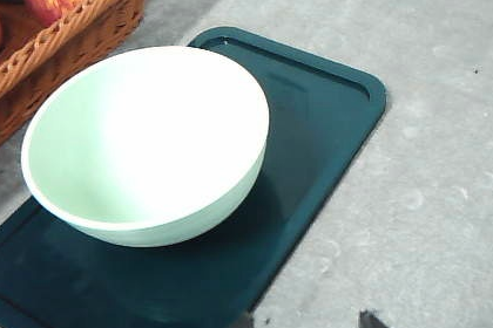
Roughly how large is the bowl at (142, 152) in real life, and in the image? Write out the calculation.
Actual span: about 12.7 cm
Edge pixels: (22, 145), (264, 145)
Span in pixels = 264 - 22 = 242 px
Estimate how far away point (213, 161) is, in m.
0.335
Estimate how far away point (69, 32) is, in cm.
35.4
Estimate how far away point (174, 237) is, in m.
0.279
